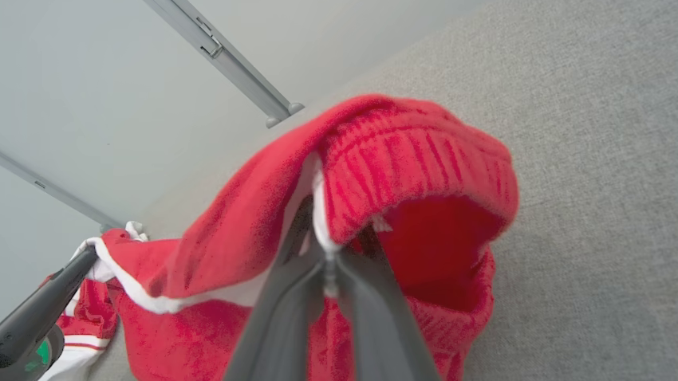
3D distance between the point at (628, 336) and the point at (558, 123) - 9.3 cm.
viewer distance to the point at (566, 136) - 17.6 cm.
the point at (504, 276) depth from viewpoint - 16.1 cm.
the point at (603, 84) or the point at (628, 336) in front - The point at (628, 336).
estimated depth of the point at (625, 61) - 18.0 cm.
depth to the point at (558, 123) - 18.2 cm.
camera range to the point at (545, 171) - 17.3 cm.
